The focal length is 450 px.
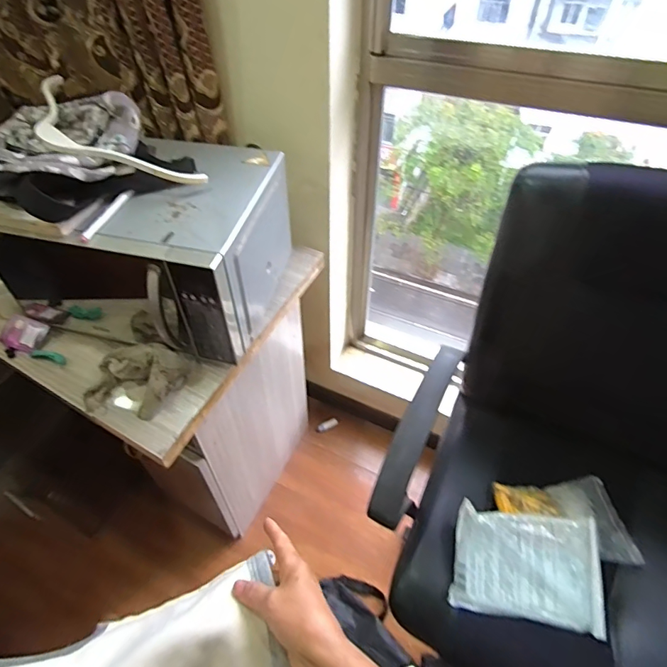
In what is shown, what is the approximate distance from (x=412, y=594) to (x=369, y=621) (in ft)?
1.57

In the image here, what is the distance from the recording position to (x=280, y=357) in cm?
116.3

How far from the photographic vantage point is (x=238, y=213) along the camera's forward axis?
0.68 metres

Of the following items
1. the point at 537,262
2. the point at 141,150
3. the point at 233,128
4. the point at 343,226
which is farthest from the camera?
the point at 343,226

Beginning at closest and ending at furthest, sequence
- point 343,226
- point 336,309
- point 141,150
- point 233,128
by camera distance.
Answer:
point 141,150 < point 233,128 < point 343,226 < point 336,309

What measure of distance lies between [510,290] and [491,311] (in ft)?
0.19

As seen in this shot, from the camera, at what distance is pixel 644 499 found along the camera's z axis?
3.178ft

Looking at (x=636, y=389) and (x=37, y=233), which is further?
(x=636, y=389)

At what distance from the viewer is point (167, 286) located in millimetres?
664

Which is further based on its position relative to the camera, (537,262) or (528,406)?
(528,406)

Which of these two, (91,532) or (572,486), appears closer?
(572,486)

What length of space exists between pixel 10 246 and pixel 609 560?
5.288 feet

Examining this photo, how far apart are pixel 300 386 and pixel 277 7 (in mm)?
1012

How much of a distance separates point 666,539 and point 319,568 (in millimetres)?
895

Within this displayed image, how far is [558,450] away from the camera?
3.312 feet

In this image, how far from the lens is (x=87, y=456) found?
1.51 m

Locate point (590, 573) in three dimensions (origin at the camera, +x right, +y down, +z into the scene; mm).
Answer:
(445, 411, 880)

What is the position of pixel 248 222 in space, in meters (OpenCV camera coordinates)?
(-0.139, -0.183, 0.695)

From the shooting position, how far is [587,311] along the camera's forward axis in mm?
883

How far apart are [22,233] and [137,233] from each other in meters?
0.18

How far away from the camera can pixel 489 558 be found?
0.90 meters

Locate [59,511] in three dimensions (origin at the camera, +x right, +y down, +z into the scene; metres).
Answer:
(-0.904, 0.568, 1.476)

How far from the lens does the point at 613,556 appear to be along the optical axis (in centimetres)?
92.1
